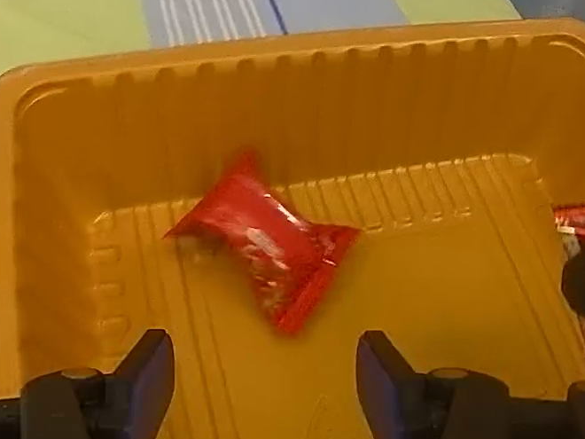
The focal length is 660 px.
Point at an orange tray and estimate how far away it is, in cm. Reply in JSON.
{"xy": [444, 140], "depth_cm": 30.5}
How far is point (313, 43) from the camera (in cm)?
26.2
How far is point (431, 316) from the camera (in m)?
0.265
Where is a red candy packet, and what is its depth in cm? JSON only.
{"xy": [292, 256], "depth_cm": 24.8}
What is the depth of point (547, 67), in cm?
29.3
